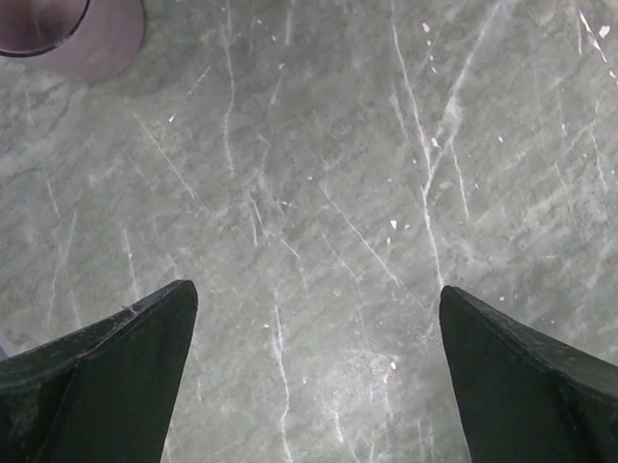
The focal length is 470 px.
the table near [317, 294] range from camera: 14 in
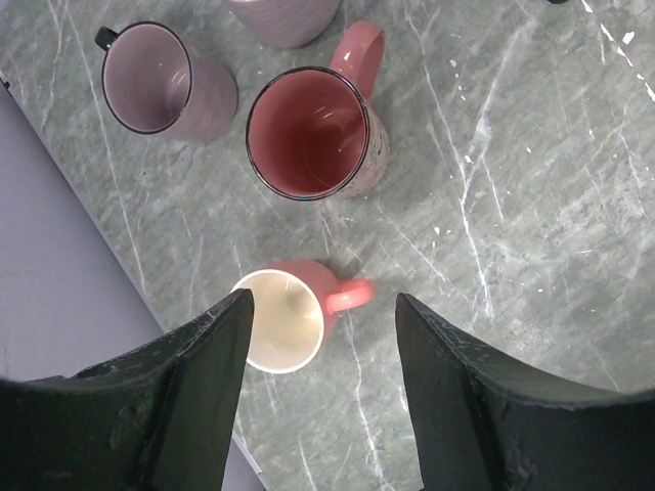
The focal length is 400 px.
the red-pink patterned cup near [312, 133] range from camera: 15 in
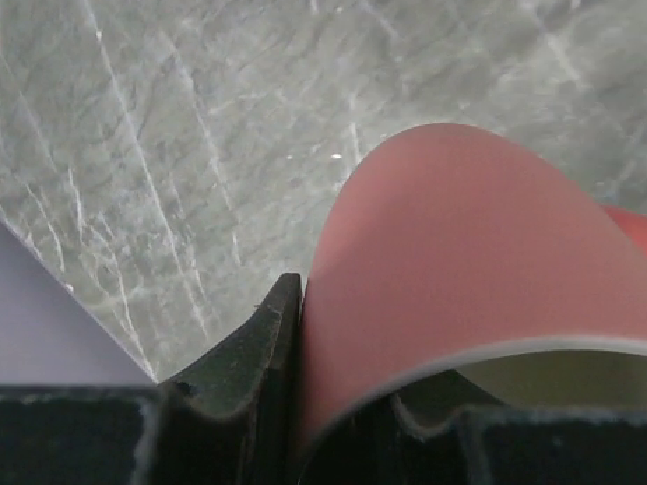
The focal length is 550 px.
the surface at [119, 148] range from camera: 11 in
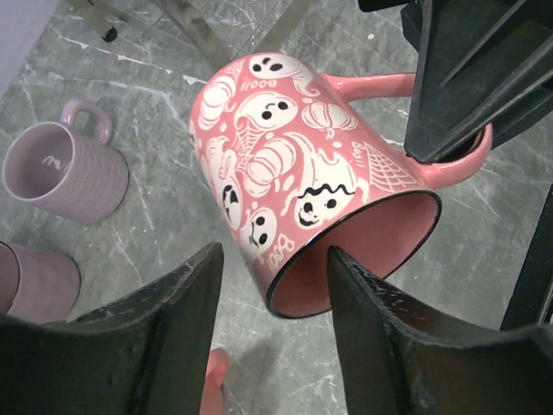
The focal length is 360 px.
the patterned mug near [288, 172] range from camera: 5 in
